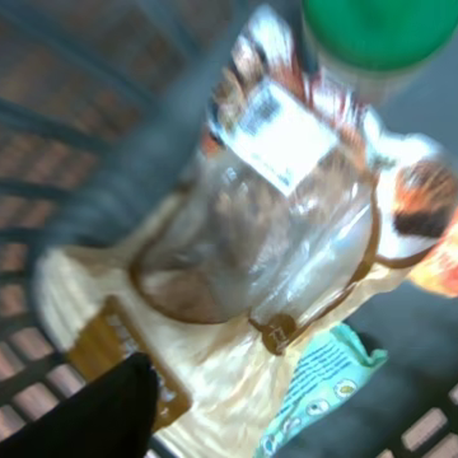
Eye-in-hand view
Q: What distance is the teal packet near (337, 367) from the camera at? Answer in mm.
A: 223 mm.
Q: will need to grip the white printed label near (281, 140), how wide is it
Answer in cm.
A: I'd estimate 4.6 cm.
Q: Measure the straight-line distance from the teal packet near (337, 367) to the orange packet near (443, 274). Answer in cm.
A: Around 7.5 cm.
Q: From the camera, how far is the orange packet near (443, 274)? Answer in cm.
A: The camera is 21.6 cm from the orange packet near (443, 274).
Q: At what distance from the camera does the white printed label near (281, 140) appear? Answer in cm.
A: 21.6 cm from the camera.
